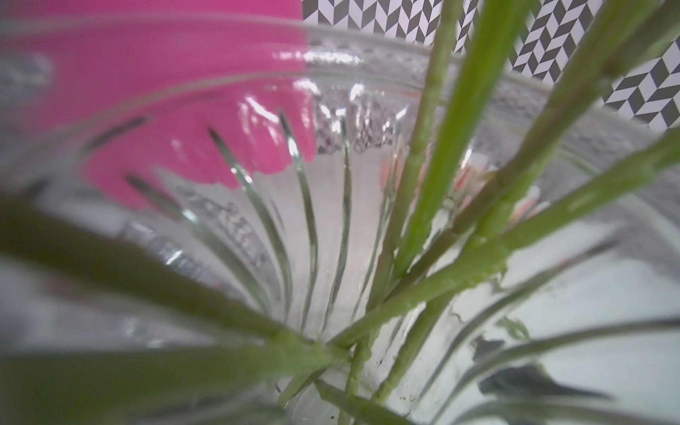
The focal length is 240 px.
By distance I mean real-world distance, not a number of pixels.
How far is pixel <369, 22> to pixel <521, 58>?
Answer:
About 16.4 inches, straight-line.
How much farther into the scene does pixel <533, 61> lie than pixel <413, 13>?
Answer:
Around 5.2 inches, I think.
For this image, determine the depth of pixel <521, 58>.
Answer:
Depth: 22.6 inches.
Roughly how far is pixel <413, 13> from pixel <533, 61> in the actual scene?
Answer:
approx 13.8 inches
Looking at this photo, what's the depth of pixel <413, 35>?
Answer:
It's roughly 17.8 inches from the lens.
So how far away from us is pixel <369, 22> in this picture?
Answer:
Maybe 16.3 inches.
